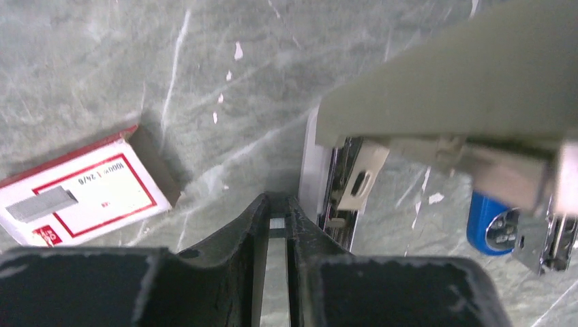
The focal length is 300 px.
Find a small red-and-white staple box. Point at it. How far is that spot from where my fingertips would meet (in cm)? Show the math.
Where the fingertips would meet: pixel (276, 199), depth: about 14.9 cm
Small red-and-white staple box: pixel (105, 187), depth: about 12.4 cm
Forward = object depth - fingertip depth = 12.4 - 14.9 = -2.5 cm
Right of the fingertips: about -7.2 cm
Down from the fingertips: about -0.8 cm
Distance = sqrt(forward^2 + right^2 + down^2) = sqrt((-2.5)^2 + (-7.2)^2 + (-0.8)^2) = 7.7 cm
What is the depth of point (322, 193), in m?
0.13
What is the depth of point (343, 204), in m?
0.12
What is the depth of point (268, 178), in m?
0.15
